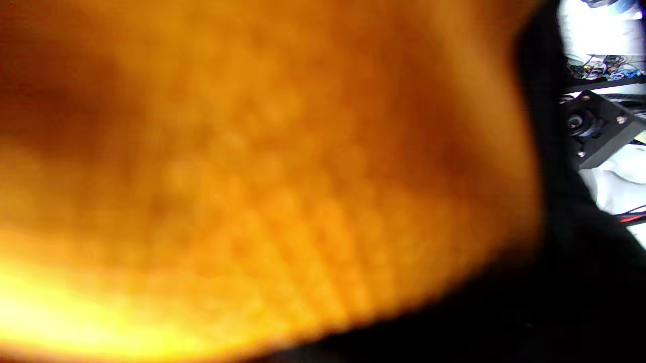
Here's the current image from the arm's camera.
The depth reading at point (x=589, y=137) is 186 mm.
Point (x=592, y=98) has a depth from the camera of 187 mm.
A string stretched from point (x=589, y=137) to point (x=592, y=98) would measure 27 mm.
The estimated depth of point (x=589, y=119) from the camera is 187 mm.
